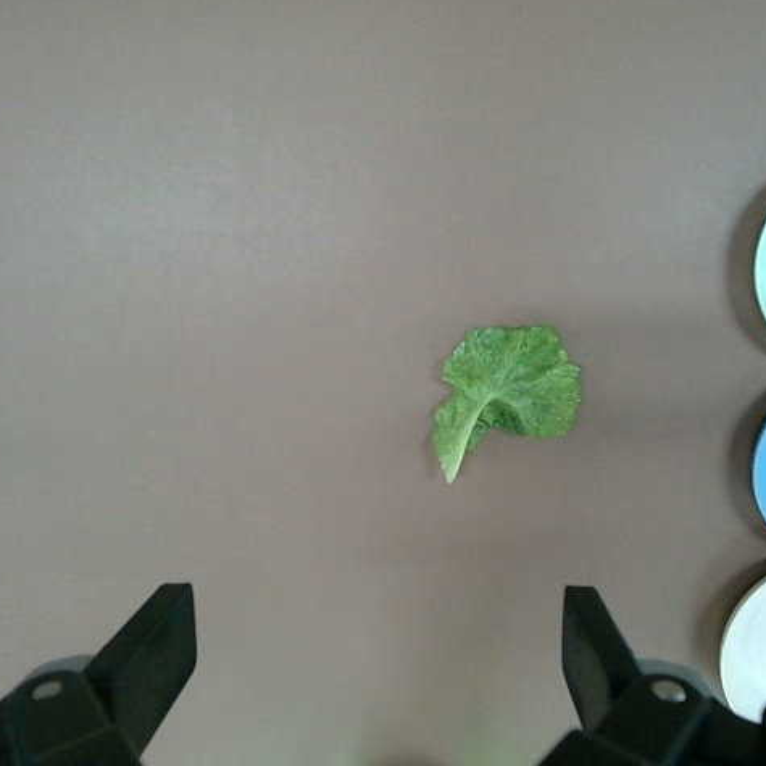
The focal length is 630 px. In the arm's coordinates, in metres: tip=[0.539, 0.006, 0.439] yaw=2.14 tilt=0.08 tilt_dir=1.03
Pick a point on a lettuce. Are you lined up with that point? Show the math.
Lettuce: at (515, 379)
Going straight down, the gripper lands at: (391, 377)
Gap right in the image ≈ 0.118 m
Gap up in the image ≈ -0.002 m
Image right, in the arm's axes = (cos(yaw), sin(yaw)) = (cos(2.14), sin(2.14)) = (-0.539, 0.842)
Image up, in the arm's axes = (-sin(yaw), cos(yaw)) = (-0.842, -0.539)
Move = gap right · image right + gap up · image up = 0.118 · (-0.539, 0.842) + (-0.002) · (-0.842, -0.539) = (-0.062, 0.100) m
New position = tip + move = (0.539, 0.006) + (-0.062, 0.100) = (0.477, 0.106) m
Length of the move = √((-0.062)² + 0.100²) = 0.118 m
Lined up (within 0.02 m)? 0.118 ≥ 0.02, so no
